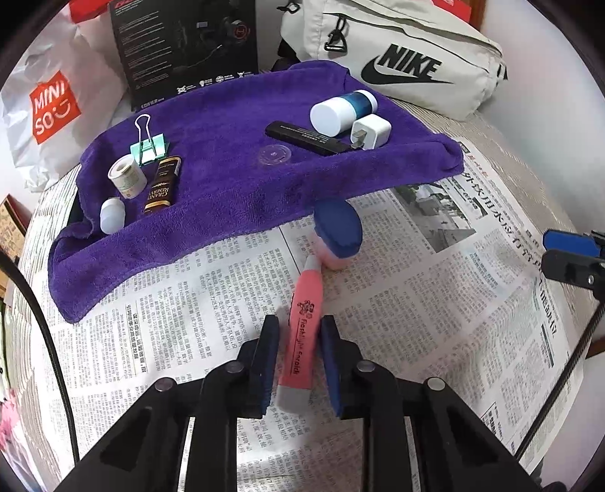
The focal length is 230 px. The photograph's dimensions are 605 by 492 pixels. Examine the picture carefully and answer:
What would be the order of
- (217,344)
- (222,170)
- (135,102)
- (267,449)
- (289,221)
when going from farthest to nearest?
(135,102) > (222,170) > (289,221) > (217,344) > (267,449)

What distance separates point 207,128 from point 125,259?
0.170 meters

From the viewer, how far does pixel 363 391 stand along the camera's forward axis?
6.6cm

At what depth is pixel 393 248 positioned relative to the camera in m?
0.153

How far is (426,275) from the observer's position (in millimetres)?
142

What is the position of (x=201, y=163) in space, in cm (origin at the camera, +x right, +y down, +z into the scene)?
(-9.0, -7.6, 18.7)

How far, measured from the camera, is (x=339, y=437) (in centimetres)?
8.8

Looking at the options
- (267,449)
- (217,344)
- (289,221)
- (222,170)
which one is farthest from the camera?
(222,170)

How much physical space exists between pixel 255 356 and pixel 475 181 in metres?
0.265

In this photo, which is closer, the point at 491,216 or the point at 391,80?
the point at 491,216

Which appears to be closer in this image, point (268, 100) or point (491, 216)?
point (491, 216)

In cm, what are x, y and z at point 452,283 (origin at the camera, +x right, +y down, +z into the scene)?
(10.7, 2.4, 14.0)

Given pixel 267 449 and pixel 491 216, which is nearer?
pixel 267 449

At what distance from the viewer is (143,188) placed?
17.2 cm

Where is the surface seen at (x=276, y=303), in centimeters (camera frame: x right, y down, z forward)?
(-1.5, 3.3, 13.1)

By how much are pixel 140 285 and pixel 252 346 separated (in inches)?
3.93

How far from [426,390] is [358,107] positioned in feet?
0.754

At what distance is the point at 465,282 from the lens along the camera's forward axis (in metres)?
0.140

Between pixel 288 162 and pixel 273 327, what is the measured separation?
0.117 metres

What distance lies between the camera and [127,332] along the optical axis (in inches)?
4.51

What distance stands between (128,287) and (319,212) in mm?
141

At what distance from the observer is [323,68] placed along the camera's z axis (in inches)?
9.99

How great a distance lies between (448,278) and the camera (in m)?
0.141
